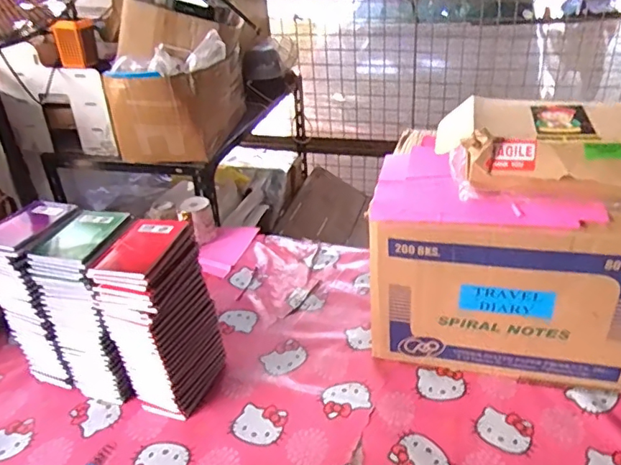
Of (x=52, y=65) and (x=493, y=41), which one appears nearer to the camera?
(x=52, y=65)

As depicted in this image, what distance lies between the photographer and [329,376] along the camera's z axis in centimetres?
87.9

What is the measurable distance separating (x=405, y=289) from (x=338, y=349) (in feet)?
0.66

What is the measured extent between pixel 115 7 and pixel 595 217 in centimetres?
120.7

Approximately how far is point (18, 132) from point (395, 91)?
1230 mm

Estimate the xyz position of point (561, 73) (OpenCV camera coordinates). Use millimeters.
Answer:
(893, -565, 1800)

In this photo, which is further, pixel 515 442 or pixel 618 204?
pixel 515 442

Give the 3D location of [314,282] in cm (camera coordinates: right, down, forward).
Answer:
(1.0, 10.7, 110.7)

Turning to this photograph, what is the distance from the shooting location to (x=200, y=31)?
1255mm

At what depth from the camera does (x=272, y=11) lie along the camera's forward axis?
1.86m

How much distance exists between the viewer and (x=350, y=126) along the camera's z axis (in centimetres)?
206.4

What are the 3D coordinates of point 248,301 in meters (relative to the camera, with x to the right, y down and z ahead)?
(-0.126, 0.142, 1.082)

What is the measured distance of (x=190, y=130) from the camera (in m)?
1.24

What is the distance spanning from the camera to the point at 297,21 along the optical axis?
190.1 cm

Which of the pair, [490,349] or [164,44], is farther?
[164,44]

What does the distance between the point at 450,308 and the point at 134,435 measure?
52.0 cm

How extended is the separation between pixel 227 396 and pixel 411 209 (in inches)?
17.00

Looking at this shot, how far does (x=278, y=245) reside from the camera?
1.24 metres

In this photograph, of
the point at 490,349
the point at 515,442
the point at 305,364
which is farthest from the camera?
the point at 305,364

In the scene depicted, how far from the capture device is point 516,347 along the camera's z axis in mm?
794

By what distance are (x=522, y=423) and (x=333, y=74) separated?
4.965ft

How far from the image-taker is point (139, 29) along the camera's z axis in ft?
3.97

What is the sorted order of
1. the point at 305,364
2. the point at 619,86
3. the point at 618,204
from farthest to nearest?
the point at 619,86, the point at 305,364, the point at 618,204
